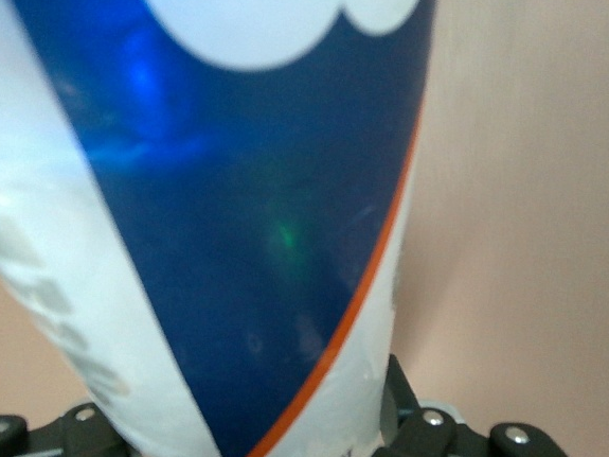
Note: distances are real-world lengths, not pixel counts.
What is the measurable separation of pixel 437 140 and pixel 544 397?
14.5 cm

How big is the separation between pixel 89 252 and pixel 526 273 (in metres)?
0.214

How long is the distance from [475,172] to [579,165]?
51mm

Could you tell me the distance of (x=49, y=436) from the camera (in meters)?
0.106

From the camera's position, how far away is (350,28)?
64 millimetres

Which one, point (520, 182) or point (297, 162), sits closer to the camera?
point (297, 162)

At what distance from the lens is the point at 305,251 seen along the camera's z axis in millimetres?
76

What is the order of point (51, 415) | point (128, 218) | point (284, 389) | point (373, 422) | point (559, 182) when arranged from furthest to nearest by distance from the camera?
point (51, 415)
point (559, 182)
point (373, 422)
point (284, 389)
point (128, 218)

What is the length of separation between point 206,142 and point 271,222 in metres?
0.017

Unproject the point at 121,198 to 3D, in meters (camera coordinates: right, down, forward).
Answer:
(-0.027, -0.004, 0.061)

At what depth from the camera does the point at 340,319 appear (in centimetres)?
8.8

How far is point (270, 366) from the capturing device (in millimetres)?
84

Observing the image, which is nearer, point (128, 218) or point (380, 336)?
point (128, 218)

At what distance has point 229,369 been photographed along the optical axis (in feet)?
0.262

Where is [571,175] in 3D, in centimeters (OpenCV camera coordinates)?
(13.8, -2.7, 21.3)

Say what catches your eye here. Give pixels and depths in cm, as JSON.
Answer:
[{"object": "can", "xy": [221, 234], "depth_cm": 6.8}]

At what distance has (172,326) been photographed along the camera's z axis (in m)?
0.072

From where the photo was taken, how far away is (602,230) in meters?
0.207
